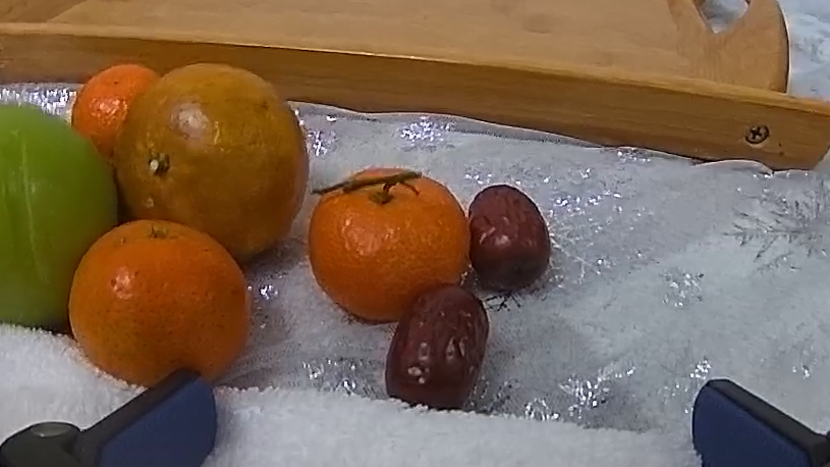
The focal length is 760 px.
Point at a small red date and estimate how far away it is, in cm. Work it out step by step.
Pixel: (438, 346)
Opposite edges: (394, 333), (483, 358)
Size in the image = √((483 - 394)² + (358 - 333)²) = 92 px
Physical size ≈ 2.0 cm
Distance from the camera = focal length × physical size / size in the image = 760 × 2.0 / 92 = 16.5 cm
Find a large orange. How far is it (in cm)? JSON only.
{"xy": [211, 148], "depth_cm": 17.9}
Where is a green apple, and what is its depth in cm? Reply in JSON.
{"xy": [2, 208], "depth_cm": 15.0}
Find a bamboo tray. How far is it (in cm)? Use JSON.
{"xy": [585, 38], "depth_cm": 33.1}
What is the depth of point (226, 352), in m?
0.158
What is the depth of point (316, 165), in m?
0.235
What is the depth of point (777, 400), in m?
0.164
